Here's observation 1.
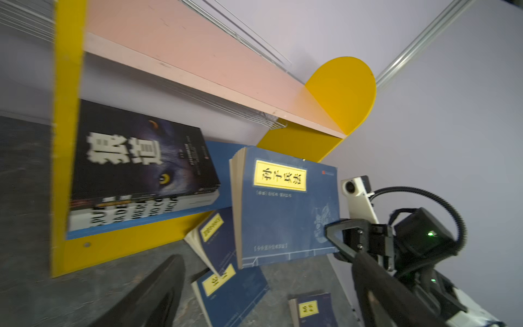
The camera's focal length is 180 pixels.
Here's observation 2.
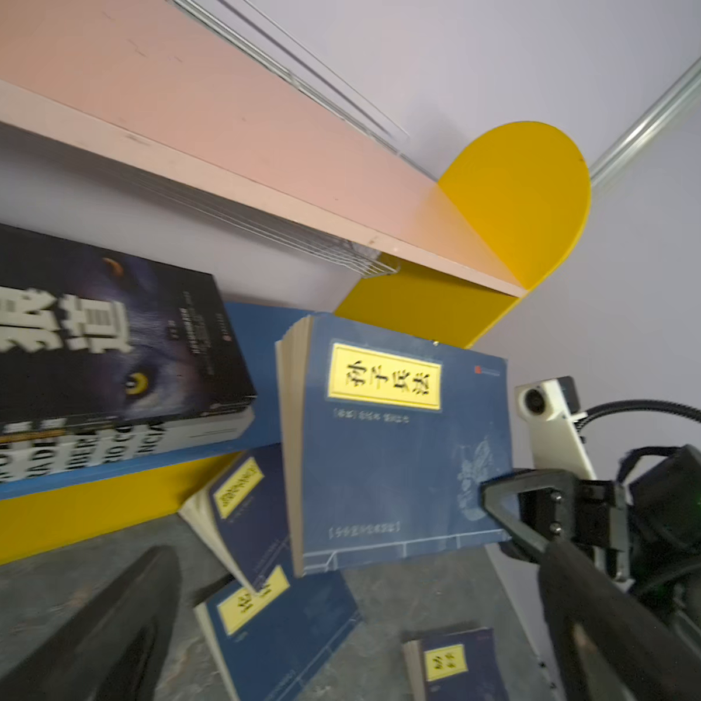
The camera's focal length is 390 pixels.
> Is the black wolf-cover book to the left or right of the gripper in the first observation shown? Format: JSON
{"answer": "left"}
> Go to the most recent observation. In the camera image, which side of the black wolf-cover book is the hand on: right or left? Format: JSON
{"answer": "right"}
